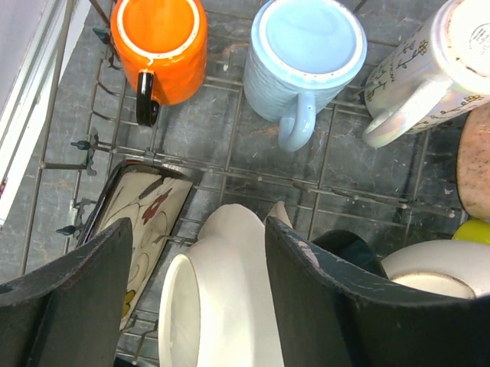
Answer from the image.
Suppose something hits the orange mug at x=159, y=27 on the side opposite the white patterned mug at x=452, y=68. Does the orange mug at x=159, y=27 move right or left in the image?
A) left
B) right
B

Would it be a mistake to describe the orange mug at x=159, y=27 as being to the left of the white patterned mug at x=452, y=68 in this photo?
A) yes
B) no
B

